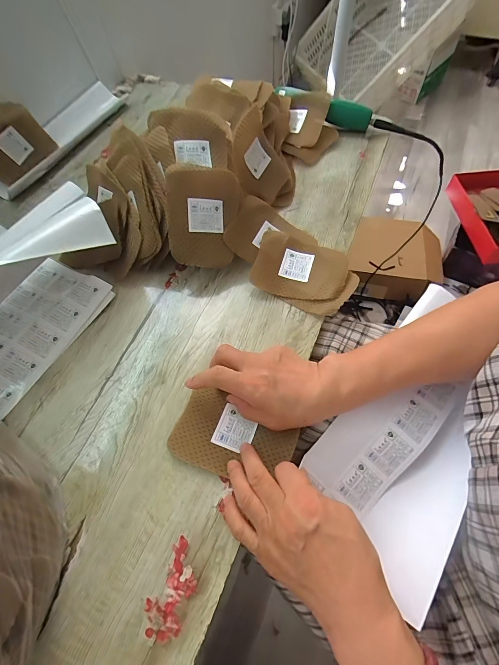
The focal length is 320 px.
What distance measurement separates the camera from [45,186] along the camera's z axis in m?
0.578

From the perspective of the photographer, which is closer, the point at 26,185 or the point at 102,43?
the point at 26,185

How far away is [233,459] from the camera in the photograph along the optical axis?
0.319 metres

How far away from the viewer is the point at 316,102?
57.6 centimetres

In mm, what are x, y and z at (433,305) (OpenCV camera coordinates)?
(233, -34, 402)

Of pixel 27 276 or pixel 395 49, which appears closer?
pixel 27 276

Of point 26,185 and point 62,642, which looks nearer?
point 62,642

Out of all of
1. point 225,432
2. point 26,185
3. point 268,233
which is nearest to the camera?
point 225,432

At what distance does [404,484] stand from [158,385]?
0.288 metres

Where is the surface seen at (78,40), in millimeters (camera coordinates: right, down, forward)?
(-335, -573, 621)

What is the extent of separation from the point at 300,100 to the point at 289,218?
10.34 inches

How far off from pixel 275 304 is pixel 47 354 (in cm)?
29.7

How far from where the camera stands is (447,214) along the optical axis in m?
1.217

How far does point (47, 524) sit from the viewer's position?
0.279 meters

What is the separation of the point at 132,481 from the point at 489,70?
2465 millimetres

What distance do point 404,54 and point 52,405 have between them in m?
1.804

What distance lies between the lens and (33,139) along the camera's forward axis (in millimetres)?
561

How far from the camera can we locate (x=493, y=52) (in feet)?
5.531

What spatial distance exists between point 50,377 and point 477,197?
4.095ft

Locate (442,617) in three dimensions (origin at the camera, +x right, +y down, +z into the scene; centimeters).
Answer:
(16.9, 25.0, 27.7)

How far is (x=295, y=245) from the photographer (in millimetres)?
448

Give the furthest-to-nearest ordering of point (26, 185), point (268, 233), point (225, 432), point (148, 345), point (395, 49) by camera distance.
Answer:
point (395, 49) > point (26, 185) > point (268, 233) > point (148, 345) > point (225, 432)

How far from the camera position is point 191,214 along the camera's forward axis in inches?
15.81
